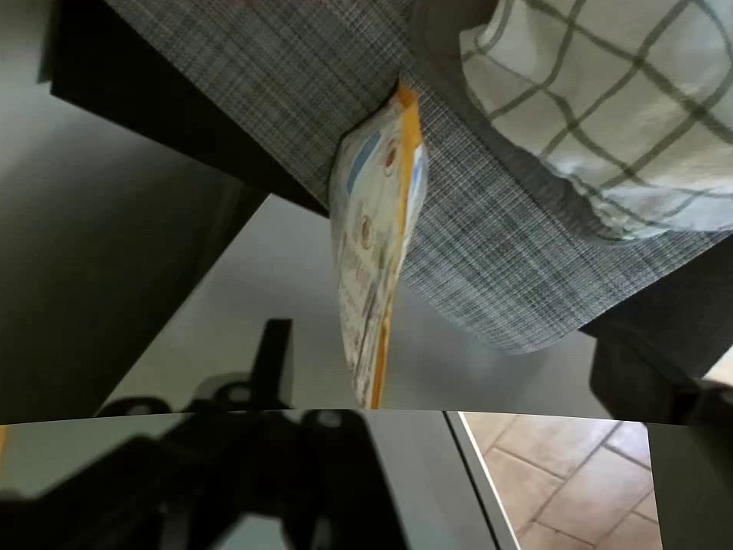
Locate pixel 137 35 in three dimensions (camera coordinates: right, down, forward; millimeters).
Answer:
(-145, -151, 347)

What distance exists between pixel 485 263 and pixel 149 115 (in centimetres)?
25.0

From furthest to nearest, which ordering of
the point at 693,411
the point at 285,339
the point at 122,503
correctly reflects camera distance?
1. the point at 285,339
2. the point at 693,411
3. the point at 122,503

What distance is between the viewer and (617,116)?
0.27 metres

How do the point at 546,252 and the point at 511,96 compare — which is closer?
the point at 511,96

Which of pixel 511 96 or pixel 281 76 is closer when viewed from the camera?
pixel 511 96

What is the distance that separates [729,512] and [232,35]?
341 millimetres

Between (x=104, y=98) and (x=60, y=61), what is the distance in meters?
0.03

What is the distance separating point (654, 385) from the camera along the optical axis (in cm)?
13.2

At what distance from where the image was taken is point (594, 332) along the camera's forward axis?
16.28 inches

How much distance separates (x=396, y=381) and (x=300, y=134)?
20.4 cm

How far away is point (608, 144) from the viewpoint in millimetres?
272

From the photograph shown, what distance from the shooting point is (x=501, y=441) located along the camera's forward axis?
164.5cm

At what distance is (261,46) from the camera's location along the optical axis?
342 millimetres

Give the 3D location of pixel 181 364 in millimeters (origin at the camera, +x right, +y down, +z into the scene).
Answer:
(-156, 76, 463)

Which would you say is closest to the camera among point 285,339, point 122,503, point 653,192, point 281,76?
point 122,503

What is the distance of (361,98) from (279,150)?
6.4 cm

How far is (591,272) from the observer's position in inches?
15.38

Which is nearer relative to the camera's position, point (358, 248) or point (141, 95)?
point (358, 248)

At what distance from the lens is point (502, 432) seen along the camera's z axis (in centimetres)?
163.0

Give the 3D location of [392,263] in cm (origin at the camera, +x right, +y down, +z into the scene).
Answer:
(1.0, -0.5, 21.6)

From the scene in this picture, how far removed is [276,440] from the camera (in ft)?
0.31

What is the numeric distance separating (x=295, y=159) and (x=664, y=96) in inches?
8.46
